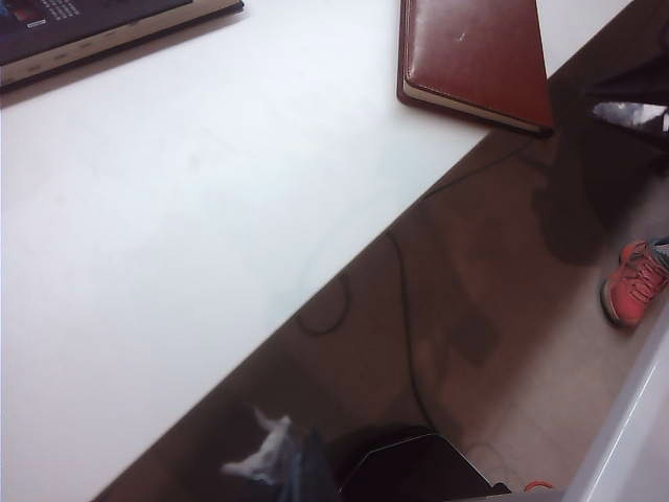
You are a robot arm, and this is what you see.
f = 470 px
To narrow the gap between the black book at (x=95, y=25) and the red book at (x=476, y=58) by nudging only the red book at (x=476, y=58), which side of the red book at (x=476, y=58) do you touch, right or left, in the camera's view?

right

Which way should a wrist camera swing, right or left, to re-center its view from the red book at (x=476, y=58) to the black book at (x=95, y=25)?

left

